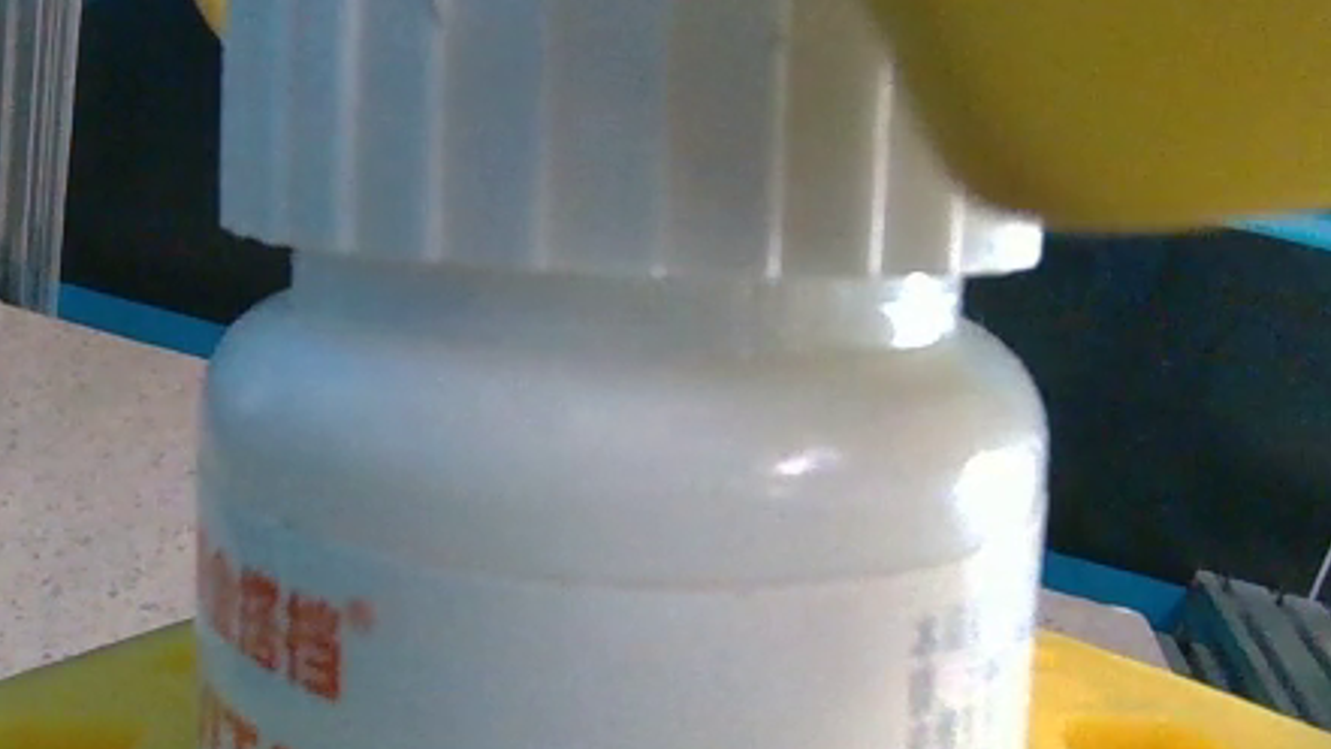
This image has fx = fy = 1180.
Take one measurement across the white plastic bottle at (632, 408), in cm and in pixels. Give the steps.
True size ≈ 3.6 cm
Endpoints: (207, 405), (1040, 412)
Size in the image = √((1040 - 207)² + (412 - 405)²) = 833 px
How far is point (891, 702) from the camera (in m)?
0.04
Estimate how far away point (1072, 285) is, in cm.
62.7
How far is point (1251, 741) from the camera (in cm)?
6.2
